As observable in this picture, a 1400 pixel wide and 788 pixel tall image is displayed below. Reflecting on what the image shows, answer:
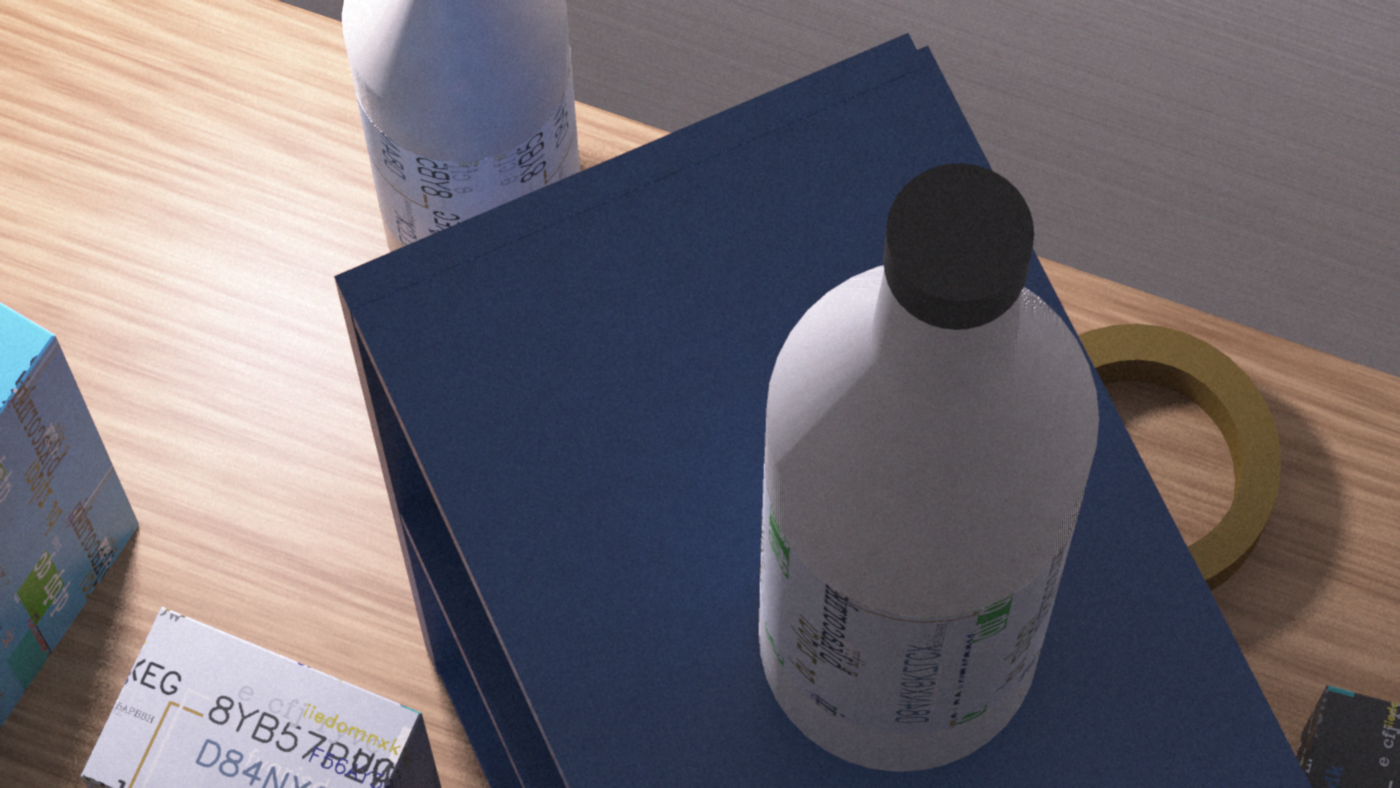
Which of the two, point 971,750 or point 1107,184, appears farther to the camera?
point 1107,184

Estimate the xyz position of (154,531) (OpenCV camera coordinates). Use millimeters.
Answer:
(-202, 51, 1544)

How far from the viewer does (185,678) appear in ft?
4.479

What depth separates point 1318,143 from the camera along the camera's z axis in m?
1.892

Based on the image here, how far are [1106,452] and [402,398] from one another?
195 millimetres

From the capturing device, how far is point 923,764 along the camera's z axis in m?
1.110

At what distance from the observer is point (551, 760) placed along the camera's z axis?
131.0cm

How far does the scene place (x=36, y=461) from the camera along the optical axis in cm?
139.8

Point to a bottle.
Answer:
(922,484)

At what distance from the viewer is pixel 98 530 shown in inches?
59.12

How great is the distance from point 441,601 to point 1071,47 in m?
0.656

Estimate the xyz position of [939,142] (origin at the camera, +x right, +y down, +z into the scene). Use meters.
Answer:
(0.068, -0.071, 1.176)

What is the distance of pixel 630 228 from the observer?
45.96 inches

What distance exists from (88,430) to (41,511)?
0.105 feet

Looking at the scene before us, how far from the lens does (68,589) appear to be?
1.506 m

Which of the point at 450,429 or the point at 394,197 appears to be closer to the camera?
the point at 450,429

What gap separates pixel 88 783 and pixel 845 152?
1.186 feet

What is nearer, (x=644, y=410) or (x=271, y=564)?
(x=644, y=410)
